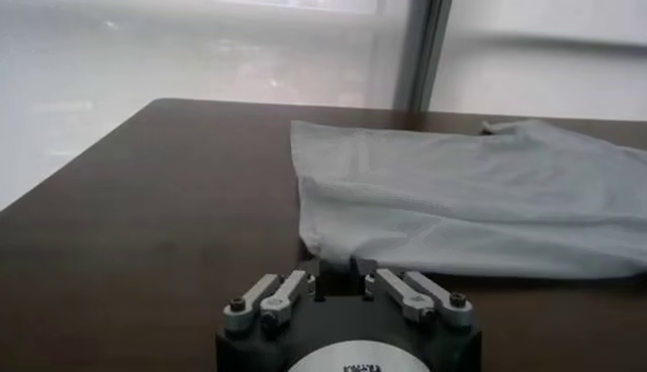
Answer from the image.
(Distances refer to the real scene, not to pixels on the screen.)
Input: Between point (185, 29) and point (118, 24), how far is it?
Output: Just about 5.4 inches.
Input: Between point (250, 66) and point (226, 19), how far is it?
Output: Just about 4.1 inches.
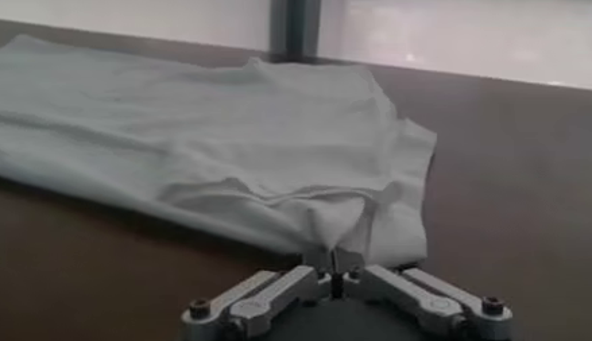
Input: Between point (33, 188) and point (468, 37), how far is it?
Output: Just about 28.5 inches.
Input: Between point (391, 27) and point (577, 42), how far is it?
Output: Just about 12.6 inches.
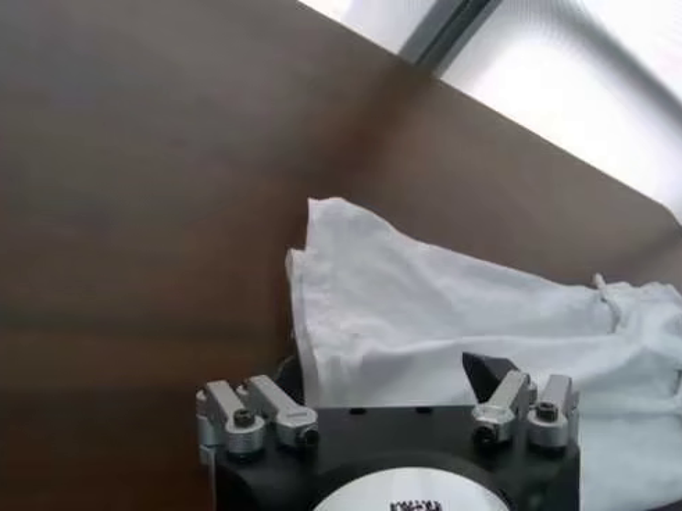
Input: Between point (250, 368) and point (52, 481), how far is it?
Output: Just about 3.7 inches.
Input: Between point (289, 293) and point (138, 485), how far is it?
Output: Just about 5.0 inches.
